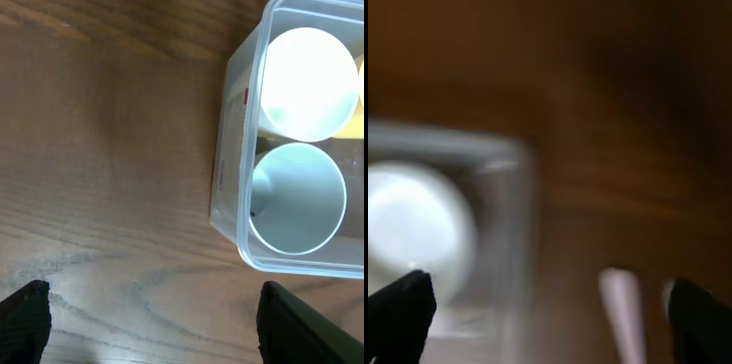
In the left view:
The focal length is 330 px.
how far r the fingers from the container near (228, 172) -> 172mm
